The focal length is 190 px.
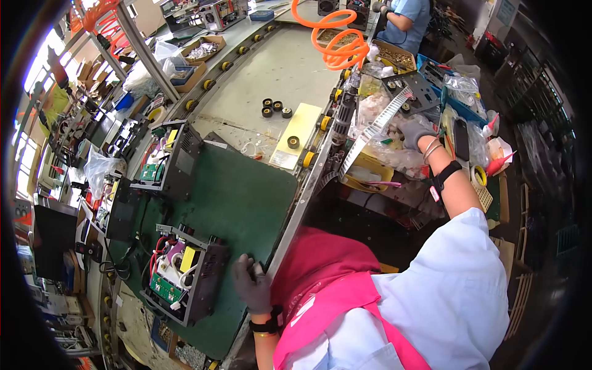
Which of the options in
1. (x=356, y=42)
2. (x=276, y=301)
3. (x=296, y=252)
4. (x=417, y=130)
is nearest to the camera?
(x=356, y=42)

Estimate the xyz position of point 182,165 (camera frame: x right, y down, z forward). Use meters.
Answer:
(-0.309, -0.042, 0.442)

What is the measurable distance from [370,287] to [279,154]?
46.2cm

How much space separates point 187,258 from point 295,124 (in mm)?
522

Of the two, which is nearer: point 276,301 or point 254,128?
point 276,301

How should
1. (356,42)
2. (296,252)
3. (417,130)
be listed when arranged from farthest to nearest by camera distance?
1. (296,252)
2. (417,130)
3. (356,42)

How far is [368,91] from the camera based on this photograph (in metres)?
0.526

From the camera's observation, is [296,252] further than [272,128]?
No

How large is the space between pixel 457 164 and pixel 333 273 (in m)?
0.383

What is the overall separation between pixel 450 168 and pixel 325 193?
809mm

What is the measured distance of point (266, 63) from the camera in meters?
0.787

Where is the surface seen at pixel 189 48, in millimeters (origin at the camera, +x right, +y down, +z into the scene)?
(-625, -762, 756)

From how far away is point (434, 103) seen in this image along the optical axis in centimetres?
48.2

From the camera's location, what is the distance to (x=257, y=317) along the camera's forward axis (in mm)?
328

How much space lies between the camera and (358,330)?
0.594 feet

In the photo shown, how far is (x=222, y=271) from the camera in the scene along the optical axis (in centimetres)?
39.6

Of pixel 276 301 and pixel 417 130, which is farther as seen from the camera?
pixel 276 301

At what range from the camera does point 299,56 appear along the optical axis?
77.0cm

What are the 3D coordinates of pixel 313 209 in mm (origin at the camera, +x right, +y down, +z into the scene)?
(94, 169, 1132)

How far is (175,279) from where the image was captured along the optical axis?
1.014 ft

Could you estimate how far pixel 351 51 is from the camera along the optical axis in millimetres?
235

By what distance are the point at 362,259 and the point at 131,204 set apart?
72.6 cm

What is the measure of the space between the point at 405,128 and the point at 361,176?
249mm
